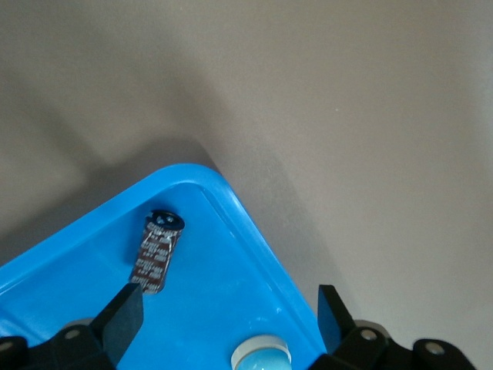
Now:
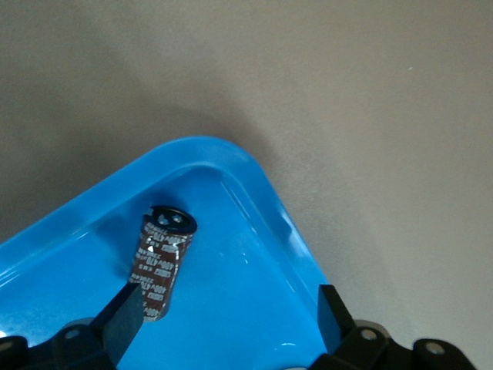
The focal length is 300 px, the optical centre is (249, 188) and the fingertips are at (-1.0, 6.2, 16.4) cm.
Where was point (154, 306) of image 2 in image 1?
[154, 282]
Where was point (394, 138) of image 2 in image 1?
[329, 158]
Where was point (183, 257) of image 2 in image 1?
[174, 247]
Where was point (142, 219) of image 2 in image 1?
[145, 219]
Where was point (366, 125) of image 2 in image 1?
[307, 149]
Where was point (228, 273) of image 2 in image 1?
[210, 259]
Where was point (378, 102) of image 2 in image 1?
[315, 134]
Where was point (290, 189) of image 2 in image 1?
[253, 196]
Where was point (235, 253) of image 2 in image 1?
[215, 245]
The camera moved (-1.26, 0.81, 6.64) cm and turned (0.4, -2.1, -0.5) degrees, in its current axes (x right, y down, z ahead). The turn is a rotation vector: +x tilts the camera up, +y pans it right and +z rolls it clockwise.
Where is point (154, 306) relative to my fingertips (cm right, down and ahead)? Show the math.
Match in image 1: (154, 282)
Lens distortion: small
Corrected for the turn = (154, 282) rotated by (-0.4, 2.1, 0.5) degrees = (165, 282)
Parallax in y = 282 - 306 = -24 px
Pixels from centre = 282 - 188 = 94 px
Depth = (focal length * move down - pixels from centre * move ahead) / parallax = (300 * 0.81 - 94 * 6.64) / (-24) = (243 - 624.16) / (-24) = -381.16 / (-24) = 15.9 cm
Right of the camera = (x - centre x) * depth / focal length = (154 - 249) * 15.9 / 300 = -5.0 cm
Down from the camera = (y - centre y) * depth / focal length = (306 - 188) * 15.9 / 300 = 6.3 cm
Offset = (right, down, depth) - fingertips = (-5.0, 6.3, 15.9) - (-1.0, 6.2, 16.4) = (-4.0, 0.1, -0.5) cm
Would the fingertips close on that exact spot? maybe
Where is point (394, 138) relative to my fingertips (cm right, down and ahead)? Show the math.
Match in image 1: (329, 158)
Lens distortion: small
Corrected for the turn = (329, 158) rotated by (-0.4, 2.1, 0.5) degrees = (341, 161)
Parallax in x = 341 - 394 = -53 px
Pixels from centre = 341 - 249 = 92 px
Depth = (focal length * move right - pixels from centre * move ahead) / parallax = (300 * (-1.26) - 92 * 6.64) / (-53) = (-378 - 610.88) / (-53) = -988.88 / (-53) = 18.7 cm
Right of the camera: about 9.2 cm
Down from the camera: about -3.1 cm
Offset = (right, down, depth) - fingertips = (9.2, -3.1, 18.7) - (-1.0, 6.2, 16.4) = (10.2, -9.3, 2.3) cm
Would the fingertips close on that exact spot? no
